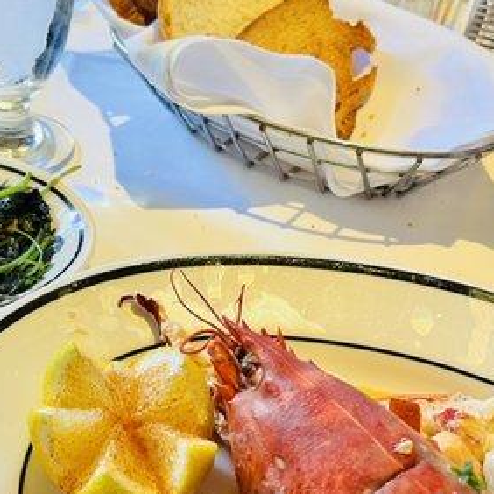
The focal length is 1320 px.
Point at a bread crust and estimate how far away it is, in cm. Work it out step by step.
Position in the image: (319, 42)
Endpoints: (284, 0), (366, 100)
Size in pixels = √((366 - 284)² + (100 - 0)²) = 129 px
Real size ≈ 6.9 cm
Distance from the camera = focal length · real size / size in pixels = 1320 · 6.9 / 129 = 70.6 cm
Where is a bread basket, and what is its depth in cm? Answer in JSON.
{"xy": [316, 151], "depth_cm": 64.9}
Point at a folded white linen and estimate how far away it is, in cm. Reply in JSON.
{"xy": [303, 86], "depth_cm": 65.3}
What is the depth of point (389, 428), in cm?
50.3
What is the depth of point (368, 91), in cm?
71.6
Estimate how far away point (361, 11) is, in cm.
74.2
